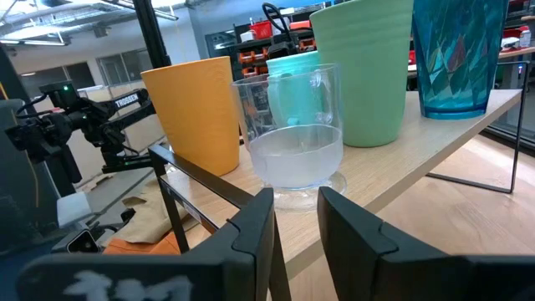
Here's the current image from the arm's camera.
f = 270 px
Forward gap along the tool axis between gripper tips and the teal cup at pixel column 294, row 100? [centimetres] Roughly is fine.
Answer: 6 cm
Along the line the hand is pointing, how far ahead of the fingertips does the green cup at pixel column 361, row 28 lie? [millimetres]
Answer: 135 mm
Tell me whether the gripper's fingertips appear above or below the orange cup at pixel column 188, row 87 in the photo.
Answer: Below
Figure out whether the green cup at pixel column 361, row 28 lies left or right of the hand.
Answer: Right
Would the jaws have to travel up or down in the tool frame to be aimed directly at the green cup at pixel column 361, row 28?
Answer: Up
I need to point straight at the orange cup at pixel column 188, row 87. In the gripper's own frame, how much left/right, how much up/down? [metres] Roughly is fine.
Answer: Left: 0.07 m, up: 0.03 m
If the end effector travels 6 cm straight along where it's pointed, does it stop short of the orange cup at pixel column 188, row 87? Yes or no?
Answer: Yes
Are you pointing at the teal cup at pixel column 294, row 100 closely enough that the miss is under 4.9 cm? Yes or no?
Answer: Yes
